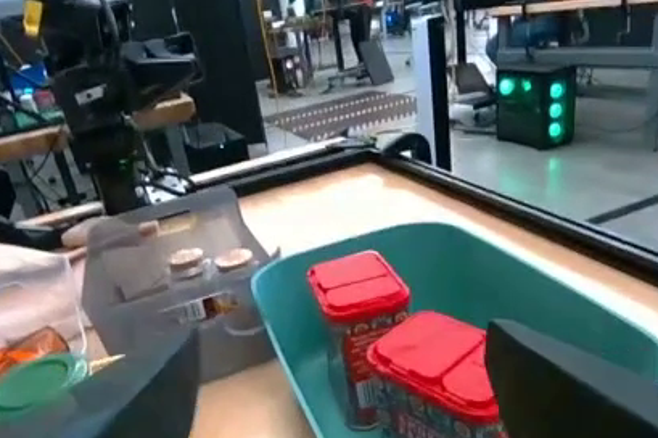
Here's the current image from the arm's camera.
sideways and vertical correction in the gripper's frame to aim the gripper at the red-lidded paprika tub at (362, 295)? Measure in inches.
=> Right 1.2 inches and down 2.5 inches.
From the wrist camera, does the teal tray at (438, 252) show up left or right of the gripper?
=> Right.
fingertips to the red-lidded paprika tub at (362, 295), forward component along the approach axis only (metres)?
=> 0.168 metres.
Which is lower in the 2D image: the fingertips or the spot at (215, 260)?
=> The fingertips.
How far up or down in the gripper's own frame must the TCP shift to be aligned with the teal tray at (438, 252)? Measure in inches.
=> Down 2.5 inches.
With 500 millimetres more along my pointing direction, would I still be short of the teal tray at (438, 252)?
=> No.
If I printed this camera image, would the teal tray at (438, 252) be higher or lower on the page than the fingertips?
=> Higher.
